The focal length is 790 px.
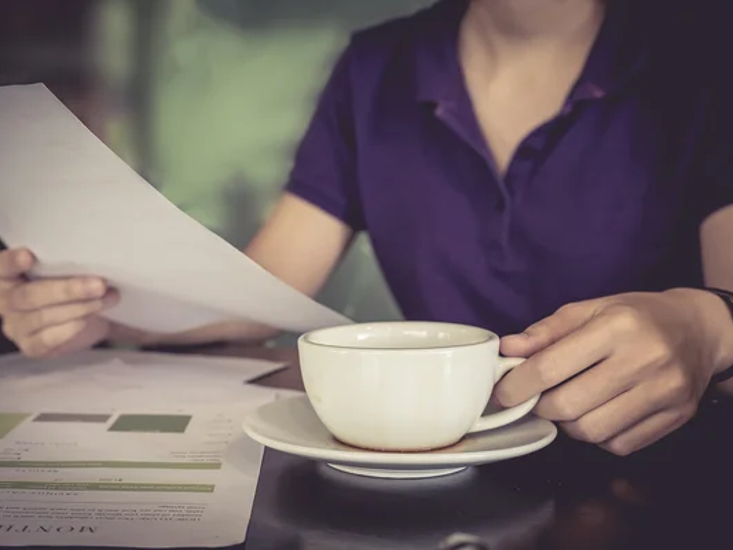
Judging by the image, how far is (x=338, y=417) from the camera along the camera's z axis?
0.39m

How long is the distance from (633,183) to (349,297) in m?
0.70

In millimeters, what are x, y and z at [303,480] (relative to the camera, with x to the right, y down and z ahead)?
(-32, 104, 401)

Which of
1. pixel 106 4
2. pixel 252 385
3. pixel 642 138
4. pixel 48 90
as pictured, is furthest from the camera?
pixel 106 4

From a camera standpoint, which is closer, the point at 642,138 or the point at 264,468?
the point at 264,468

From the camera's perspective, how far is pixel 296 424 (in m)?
0.45

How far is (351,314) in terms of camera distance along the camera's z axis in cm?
141

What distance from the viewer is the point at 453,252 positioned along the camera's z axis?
0.85 meters

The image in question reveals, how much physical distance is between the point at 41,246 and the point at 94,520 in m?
0.34

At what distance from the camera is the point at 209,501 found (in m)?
0.37

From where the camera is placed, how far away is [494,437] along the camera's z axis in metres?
0.42

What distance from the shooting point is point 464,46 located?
908 millimetres

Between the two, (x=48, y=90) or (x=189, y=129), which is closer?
(x=48, y=90)

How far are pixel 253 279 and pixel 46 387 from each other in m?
0.21

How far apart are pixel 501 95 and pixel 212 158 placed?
0.68 m

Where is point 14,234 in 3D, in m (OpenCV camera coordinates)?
(-0.28, -0.03, 0.62)

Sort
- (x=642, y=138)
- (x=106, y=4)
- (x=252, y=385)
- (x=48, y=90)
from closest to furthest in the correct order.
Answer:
(x=48, y=90) → (x=252, y=385) → (x=642, y=138) → (x=106, y=4)

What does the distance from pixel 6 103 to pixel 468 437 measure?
0.32 m

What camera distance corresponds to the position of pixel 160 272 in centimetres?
57

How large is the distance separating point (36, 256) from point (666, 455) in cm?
49

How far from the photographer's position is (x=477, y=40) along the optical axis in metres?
0.90

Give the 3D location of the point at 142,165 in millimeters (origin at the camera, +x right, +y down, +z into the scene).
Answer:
(-388, -189, 1369)

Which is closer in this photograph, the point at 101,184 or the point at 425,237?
the point at 101,184
